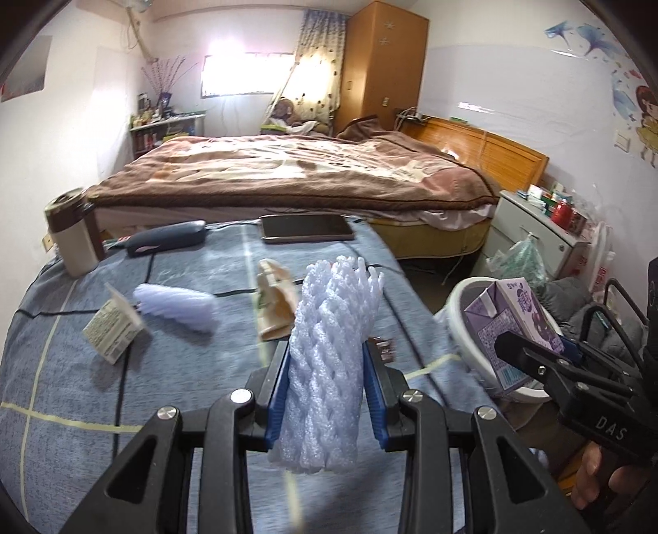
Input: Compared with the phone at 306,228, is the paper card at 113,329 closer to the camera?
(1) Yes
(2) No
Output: 1
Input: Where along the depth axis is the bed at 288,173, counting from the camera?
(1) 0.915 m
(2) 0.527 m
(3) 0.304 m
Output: 1
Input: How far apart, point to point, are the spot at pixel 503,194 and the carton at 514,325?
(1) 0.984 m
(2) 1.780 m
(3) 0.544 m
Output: 1
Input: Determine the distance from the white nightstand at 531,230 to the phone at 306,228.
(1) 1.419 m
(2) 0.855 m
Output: 2
